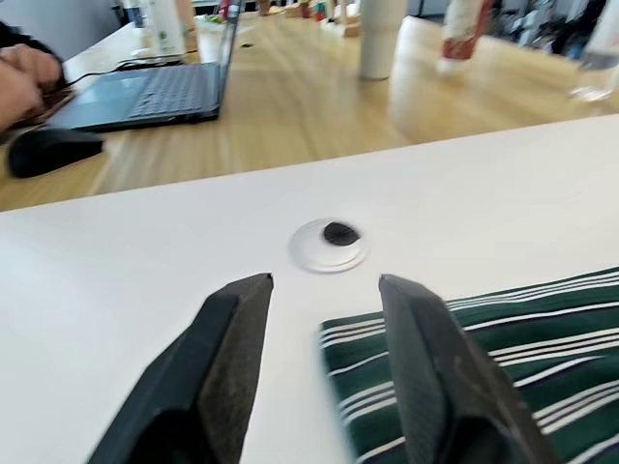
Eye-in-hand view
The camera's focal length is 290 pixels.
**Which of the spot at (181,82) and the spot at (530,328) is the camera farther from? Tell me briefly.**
The spot at (181,82) is more distant.

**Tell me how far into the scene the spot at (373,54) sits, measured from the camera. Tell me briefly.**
Estimated at 19.1 inches.

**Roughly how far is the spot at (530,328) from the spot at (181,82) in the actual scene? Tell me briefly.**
The distance is about 22.6 inches.

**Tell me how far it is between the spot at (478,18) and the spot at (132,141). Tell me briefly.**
Roughly 21.1 inches.

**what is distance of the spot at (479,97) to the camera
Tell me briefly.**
I'd say 17.6 inches.

